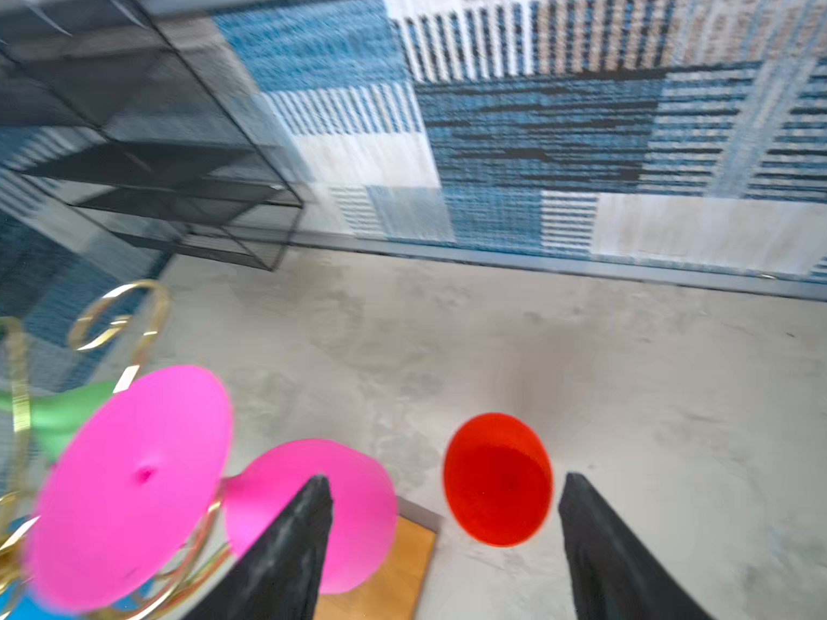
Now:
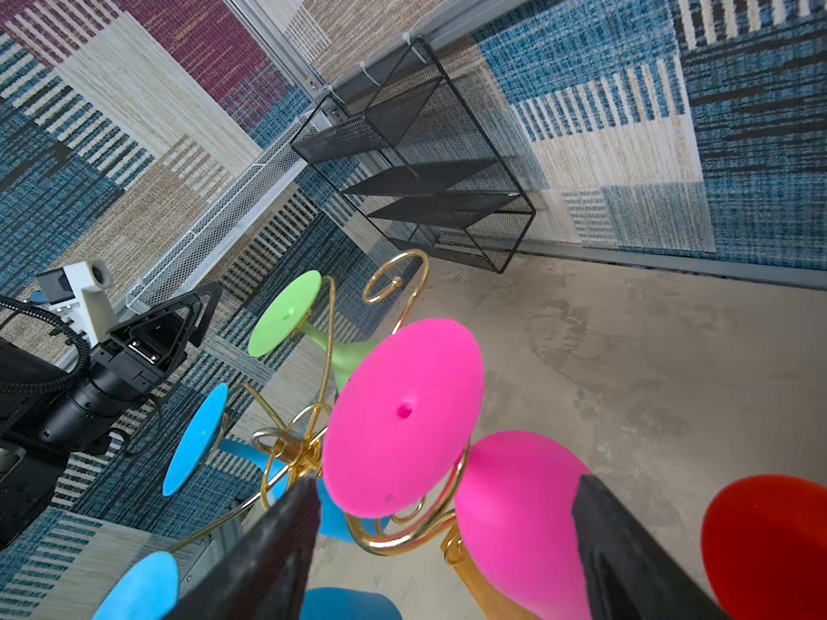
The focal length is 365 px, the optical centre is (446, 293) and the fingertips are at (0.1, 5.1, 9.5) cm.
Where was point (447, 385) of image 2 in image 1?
[194, 438]
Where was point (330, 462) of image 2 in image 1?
[46, 557]
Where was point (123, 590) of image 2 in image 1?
out of view
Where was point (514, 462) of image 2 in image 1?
[285, 475]
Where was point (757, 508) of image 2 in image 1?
[474, 439]
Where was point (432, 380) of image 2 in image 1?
[176, 435]
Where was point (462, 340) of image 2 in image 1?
[209, 389]
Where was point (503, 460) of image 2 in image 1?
[273, 478]
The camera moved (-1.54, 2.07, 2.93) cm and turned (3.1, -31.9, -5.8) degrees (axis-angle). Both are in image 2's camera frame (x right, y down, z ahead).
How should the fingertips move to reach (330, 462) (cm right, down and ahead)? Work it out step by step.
Same point in image 1: (46, 557)
Lens distortion: small, but non-square pixels can throw off triangulation
Depth ≈ 14.1 cm
Right of the camera ≈ -4.5 cm
Down from the camera ≈ 6.1 cm
Offset = (right, down, depth) − fingertips = (-4.5, 6.1, 14.1) − (0.1, 5.1, 9.5) = (-4.6, 1.0, 4.6) cm
Between the fingers? no
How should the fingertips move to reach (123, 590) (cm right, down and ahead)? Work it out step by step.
Same point in image 1: out of view, so can't triangulate
Depth ≈ 19.7 cm
Right of the camera ≈ -17.5 cm
Down from the camera ≈ 15.0 cm
Offset = (right, down, depth) − fingertips = (-17.5, 15.0, 19.7) − (0.1, 5.1, 9.5) = (-17.6, 9.9, 10.2) cm
Between the fingers? no
